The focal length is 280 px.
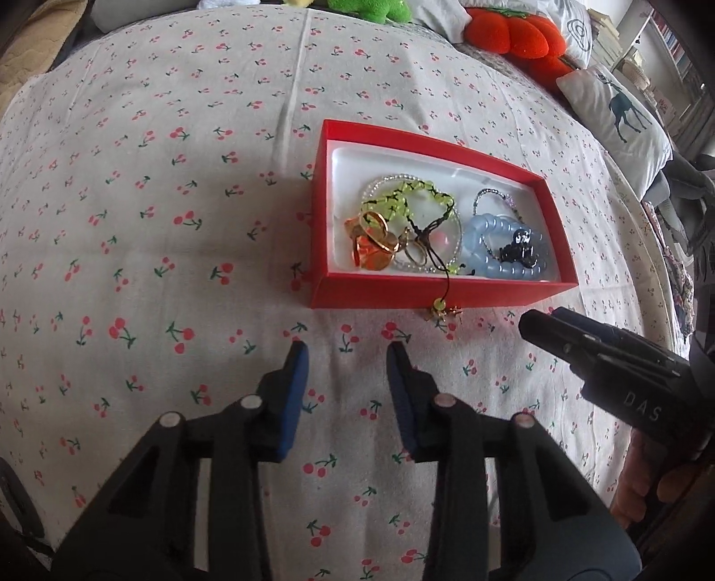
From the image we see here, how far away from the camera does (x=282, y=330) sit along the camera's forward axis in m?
0.141

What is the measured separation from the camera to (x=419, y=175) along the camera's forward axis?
157 millimetres

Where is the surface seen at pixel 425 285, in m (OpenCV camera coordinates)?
(0.036, 0.002, 0.120)

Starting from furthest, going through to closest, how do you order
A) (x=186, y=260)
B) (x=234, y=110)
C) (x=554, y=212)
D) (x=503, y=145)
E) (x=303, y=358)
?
(x=503, y=145)
(x=234, y=110)
(x=554, y=212)
(x=186, y=260)
(x=303, y=358)

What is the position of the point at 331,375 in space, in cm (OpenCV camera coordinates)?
(-0.7, 5.0, 13.9)

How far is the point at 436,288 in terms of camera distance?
0.126 m

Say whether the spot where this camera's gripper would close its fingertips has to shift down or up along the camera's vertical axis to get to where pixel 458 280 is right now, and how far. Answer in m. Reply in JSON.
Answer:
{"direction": "up", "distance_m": 0.035}

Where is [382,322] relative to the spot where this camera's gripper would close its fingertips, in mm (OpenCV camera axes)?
(22, -11, 28)

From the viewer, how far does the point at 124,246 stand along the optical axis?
0.411 ft

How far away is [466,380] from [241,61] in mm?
344

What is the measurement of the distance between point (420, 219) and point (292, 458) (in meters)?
0.144

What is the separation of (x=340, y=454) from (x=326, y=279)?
0.093 meters

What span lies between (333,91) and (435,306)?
0.709 feet

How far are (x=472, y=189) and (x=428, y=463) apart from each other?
0.578ft

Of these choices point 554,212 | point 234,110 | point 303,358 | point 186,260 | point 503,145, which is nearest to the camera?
point 303,358

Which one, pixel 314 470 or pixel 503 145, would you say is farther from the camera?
pixel 503 145

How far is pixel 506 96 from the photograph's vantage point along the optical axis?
297 mm

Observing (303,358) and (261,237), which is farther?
(261,237)

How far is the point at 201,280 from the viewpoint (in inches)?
5.30

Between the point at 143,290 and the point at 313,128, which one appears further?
the point at 313,128

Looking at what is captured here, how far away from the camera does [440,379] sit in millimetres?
150

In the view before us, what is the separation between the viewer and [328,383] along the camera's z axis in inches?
5.42

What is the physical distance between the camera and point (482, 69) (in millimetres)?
300

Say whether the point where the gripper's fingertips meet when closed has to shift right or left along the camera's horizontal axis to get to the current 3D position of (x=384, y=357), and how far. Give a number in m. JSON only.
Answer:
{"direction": "right", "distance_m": 0.022}

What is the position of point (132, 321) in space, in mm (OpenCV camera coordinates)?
(-114, 21, 113)

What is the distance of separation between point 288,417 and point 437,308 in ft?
0.381

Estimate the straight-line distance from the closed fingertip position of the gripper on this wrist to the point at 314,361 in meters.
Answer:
0.020
